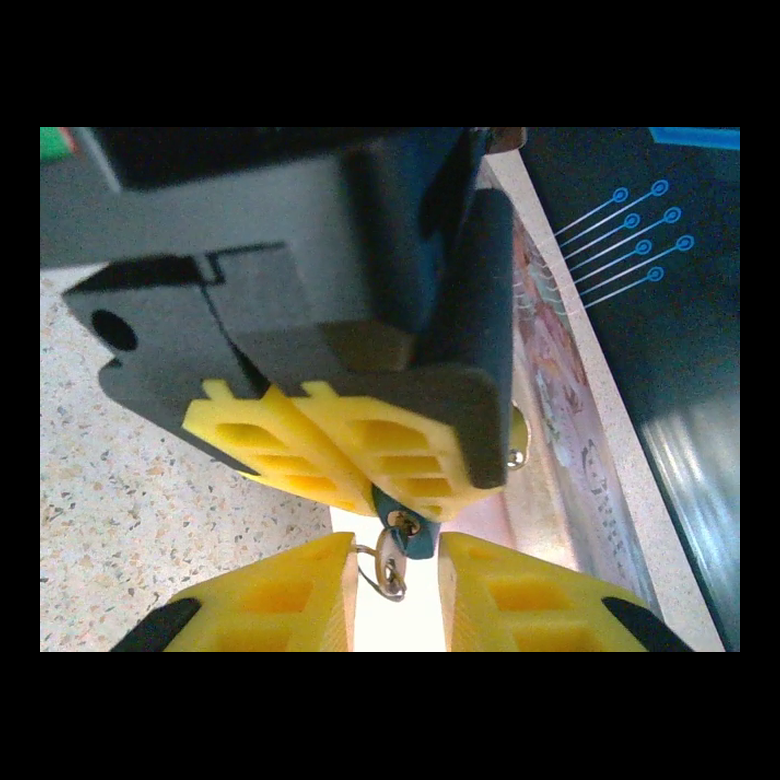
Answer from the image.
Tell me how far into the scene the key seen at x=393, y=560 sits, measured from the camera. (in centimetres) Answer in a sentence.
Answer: Relative to the camera, the key seen at x=393, y=560 sits at a depth of 9.7 cm.
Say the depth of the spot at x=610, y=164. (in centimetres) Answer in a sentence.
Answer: The estimated depth of the spot at x=610, y=164 from the camera is 54.0 cm.
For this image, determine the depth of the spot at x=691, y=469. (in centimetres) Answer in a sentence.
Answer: Looking through the camera, the spot at x=691, y=469 is about 52.2 cm away.
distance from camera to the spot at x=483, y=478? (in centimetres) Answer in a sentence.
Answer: The camera depth at the spot at x=483, y=478 is 6.8 cm.
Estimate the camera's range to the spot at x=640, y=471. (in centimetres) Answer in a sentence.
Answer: The spot at x=640, y=471 has a depth from the camera of 51.0 cm.
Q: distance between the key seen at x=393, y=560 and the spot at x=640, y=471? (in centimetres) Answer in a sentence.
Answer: The Euclidean distance from the key seen at x=393, y=560 to the spot at x=640, y=471 measures 51.2 cm.
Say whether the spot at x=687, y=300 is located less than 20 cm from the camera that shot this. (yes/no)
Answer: no
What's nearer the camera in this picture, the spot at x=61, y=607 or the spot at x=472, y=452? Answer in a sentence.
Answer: In the depth comparison of the spot at x=61, y=607 and the spot at x=472, y=452, the closer one is the spot at x=472, y=452.
